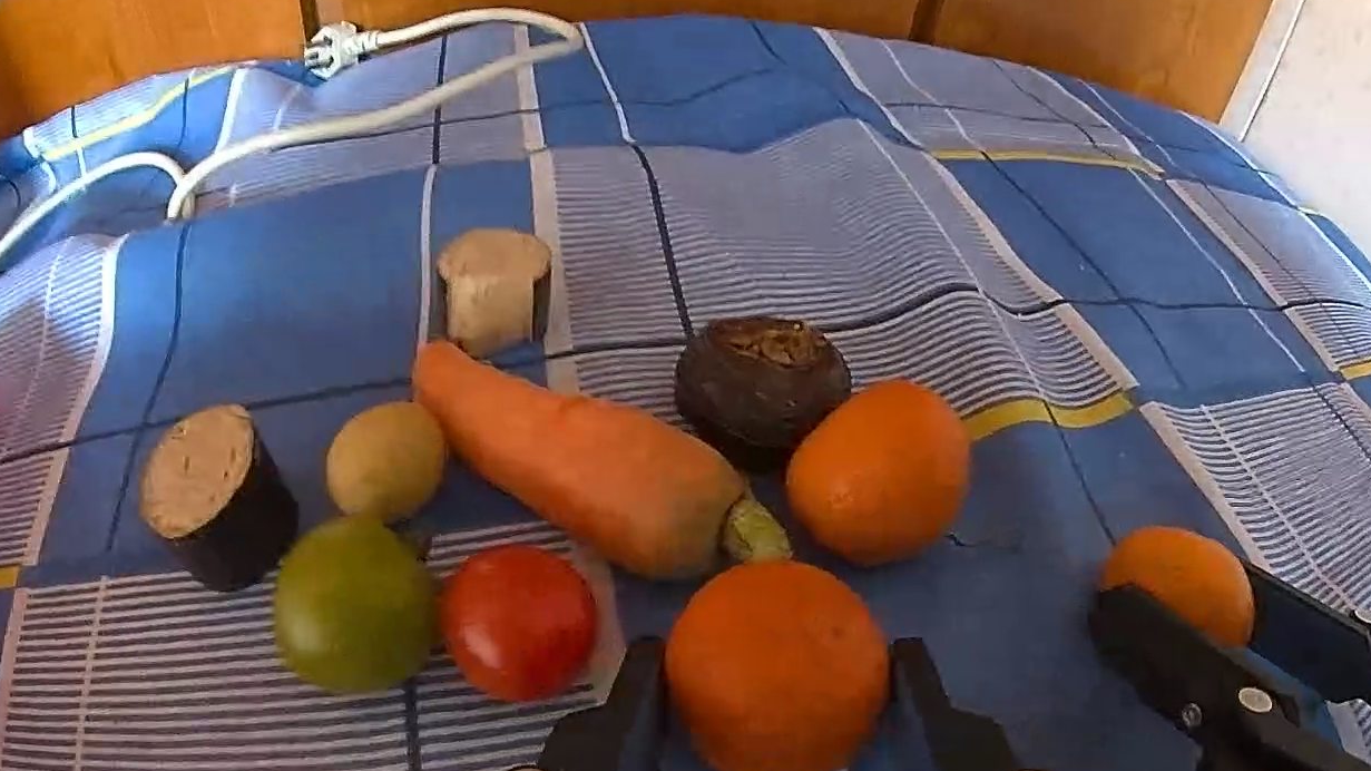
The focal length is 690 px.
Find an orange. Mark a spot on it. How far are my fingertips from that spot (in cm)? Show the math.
Where the fingertips would meet: pixel (771, 654), depth ≈ 13.1 cm
Orange: pixel (777, 672), depth ≈ 10.0 cm
Ahead = object depth − fingertip depth = 10.0 − 13.1 = -3.1 cm
Right of the fingertips ≈ 0.1 cm
Down from the fingertips ≈ -0.6 cm
Distance = √(ahead² + right² + down²) = √((-3.1)² + 0.1² + (-0.6)²) = 3.2 cm
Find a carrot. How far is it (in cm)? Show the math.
Location: (580, 460)
Edges: (536, 513), (598, 398)
Apparent size = √((598 − 536)² + (513 − 398)²) = 131 px
Physical size ≈ 2.7 cm
Distance = focal length × physical size / apparent size = 690 × 2.7 / 131 = 14.2 cm
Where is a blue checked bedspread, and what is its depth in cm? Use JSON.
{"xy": [1004, 235], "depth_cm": 24.9}
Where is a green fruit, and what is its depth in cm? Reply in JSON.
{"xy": [354, 605], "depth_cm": 10.3}
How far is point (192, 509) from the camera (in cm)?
10.5
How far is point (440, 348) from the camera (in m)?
0.16
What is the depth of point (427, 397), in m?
0.15
